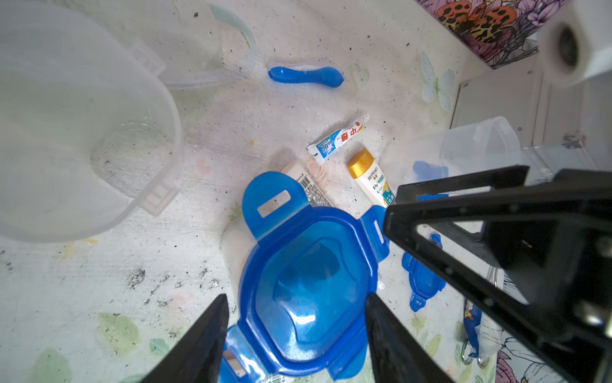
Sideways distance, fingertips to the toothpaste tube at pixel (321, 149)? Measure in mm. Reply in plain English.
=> Lining my fingers up with the toothpaste tube takes a sideways move of 29 millimeters to the right.
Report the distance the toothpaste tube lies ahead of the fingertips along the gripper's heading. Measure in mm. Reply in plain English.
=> Along the gripper's pointing direction, the toothpaste tube lies ahead of the fingertips by 203 millimeters.
